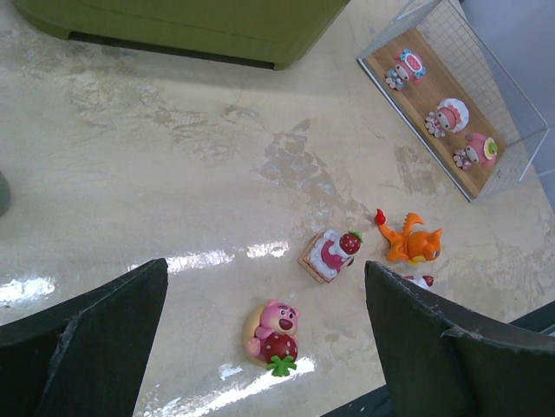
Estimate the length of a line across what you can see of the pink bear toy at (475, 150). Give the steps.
True size ≈ 4.5 cm
Edge pixels: (475, 133), (475, 162)
Apparent size = 162 − 133 = 29 px
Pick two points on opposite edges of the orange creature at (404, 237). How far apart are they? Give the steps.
True size ≈ 6.9 cm
Edge pixels: (383, 235), (439, 241)
Apparent size = √((439 − 383)² + (241 − 235)²) = 56 px
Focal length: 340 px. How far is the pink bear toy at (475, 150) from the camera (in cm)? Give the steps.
Distance from the camera = focal length × true size / apparent size = 340 × 4.5 / 29 = 52.8 cm
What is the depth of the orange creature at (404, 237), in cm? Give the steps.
Distance from the camera = focal length × true size / apparent size = 340 × 6.9 / 56 = 41.9 cm
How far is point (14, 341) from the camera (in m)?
0.067
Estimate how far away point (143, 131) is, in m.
0.349
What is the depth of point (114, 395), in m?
0.100
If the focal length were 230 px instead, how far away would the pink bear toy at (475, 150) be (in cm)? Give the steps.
Distance from the camera = focal length × true size / apparent size = 230 × 4.5 / 29 = 35.7 cm
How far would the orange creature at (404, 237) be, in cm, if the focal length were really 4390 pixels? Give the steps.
Distance from the camera = focal length × true size / apparent size = 4390 × 6.9 / 56 = 540.9 cm
